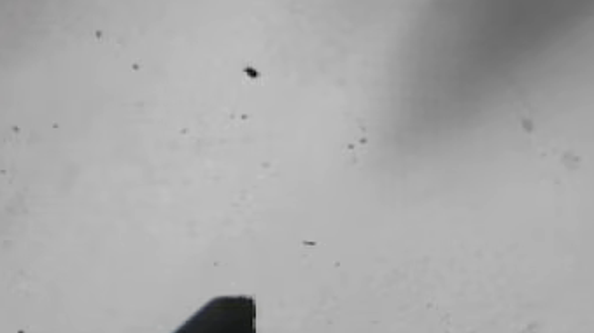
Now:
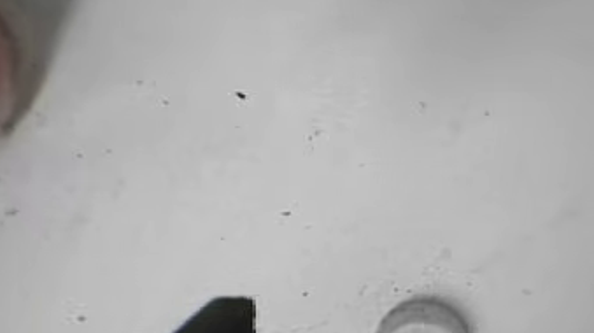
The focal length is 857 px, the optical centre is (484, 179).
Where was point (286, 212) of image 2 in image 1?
[309, 242]
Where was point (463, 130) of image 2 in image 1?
[587, 165]
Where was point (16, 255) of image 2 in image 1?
out of view
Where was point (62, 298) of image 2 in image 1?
out of view
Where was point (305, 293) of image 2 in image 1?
out of view
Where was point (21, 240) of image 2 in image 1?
out of view
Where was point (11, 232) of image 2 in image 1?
out of view
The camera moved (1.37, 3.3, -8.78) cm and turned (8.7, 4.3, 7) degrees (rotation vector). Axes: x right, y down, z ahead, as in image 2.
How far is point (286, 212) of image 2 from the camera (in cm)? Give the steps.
Same point in image 1: (309, 242)
Lens distortion: small
Without the rotation = (309, 242) rotated by (-8.7, -4.3, -7) degrees = (253, 404)
Parallax in y = 404 − 212 = 192 px
Pixels from centre = 404 − 179 = 225 px
Depth = (focal length × move down − pixels from centre × move ahead) / parallax = (857 × 3.3 − 225 × (-8.78)) / 192 = (2828.1 − (-1975.5)) / 192 = 4803.6 / 192 = 25.0 cm
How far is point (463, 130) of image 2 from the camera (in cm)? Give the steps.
Same point in image 1: (587, 165)
Lens distortion: small
Without the rotation = (587, 165) rotated by (-8.7, -4.3, -7) degrees = (528, 287)
Parallax in y = 287 − 130 = 157 px
Pixels from centre = 287 − 179 = 108 px
Depth = (focal length × move down − pixels from centre × move ahead) / parallax = (857 × 3.3 − 108 × (-8.78)) / 157 = (2828.1 − (-948.24)) / 157 = 3776.34 / 157 = 24.1 cm
